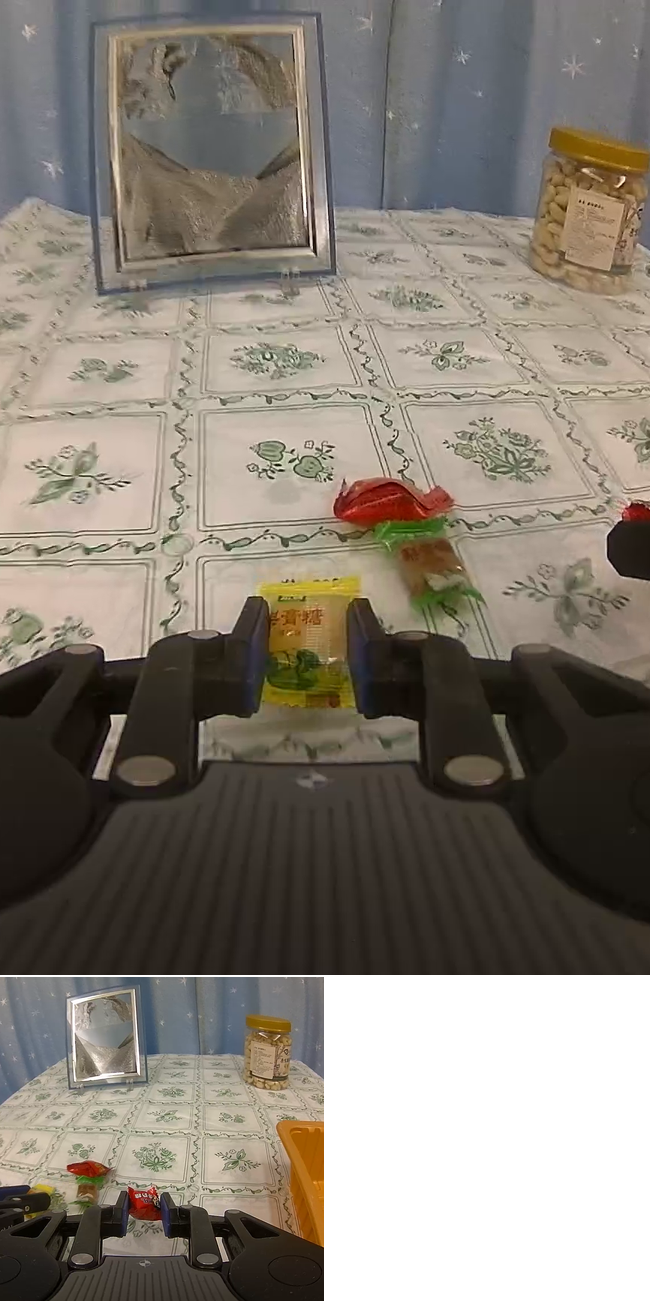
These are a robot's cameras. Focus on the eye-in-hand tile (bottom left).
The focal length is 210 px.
How far is the orange tray at (x=317, y=1165) from where the picture was taken?
Options: 39 centimetres | 79 centimetres | 19 centimetres
Answer:
19 centimetres
State how much farther from the camera point (x=144, y=1153) is than point (x=300, y=1180).
Options: 3 centimetres | 6 centimetres | 13 centimetres
Answer:
13 centimetres
Which is the more distant of point (x=99, y=1125) and the red candy at (x=145, y=1203)?
Options: the red candy at (x=145, y=1203) | point (x=99, y=1125)
Answer:
point (x=99, y=1125)
Depth reading at point (x=19, y=1059)?
Options: 43 centimetres | 70 centimetres
Answer:
70 centimetres
point (x=73, y=1046) vs point (x=139, y=1144), which is further away
Options: point (x=73, y=1046) | point (x=139, y=1144)
Answer:
point (x=73, y=1046)
how far away is point (x=221, y=1267) from the camera in this shot
Options: 8 centimetres | 5 centimetres | 12 centimetres | 4 centimetres
Answer:
5 centimetres
